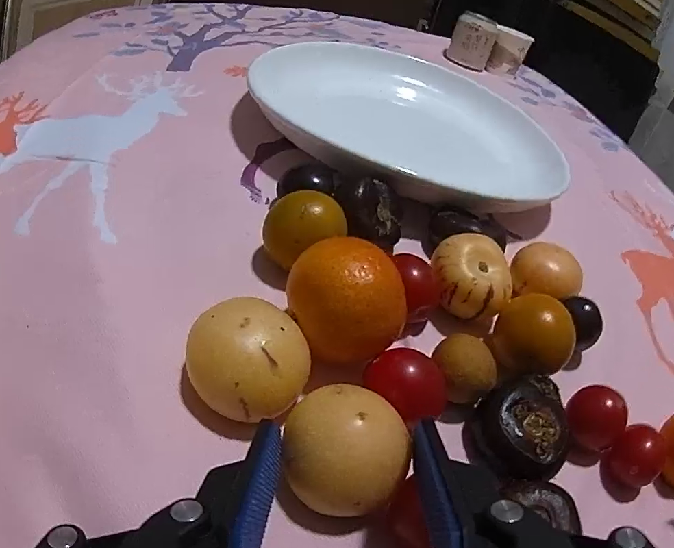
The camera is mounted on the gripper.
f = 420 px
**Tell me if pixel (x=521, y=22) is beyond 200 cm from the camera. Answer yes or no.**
no

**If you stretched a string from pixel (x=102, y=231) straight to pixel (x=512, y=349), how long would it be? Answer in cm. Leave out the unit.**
19.7

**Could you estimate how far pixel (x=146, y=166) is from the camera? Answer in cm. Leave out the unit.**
22.9

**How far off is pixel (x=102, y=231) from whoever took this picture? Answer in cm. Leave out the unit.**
18.4

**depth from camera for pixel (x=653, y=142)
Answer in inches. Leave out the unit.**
54.8

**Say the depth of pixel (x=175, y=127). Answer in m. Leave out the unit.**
0.270

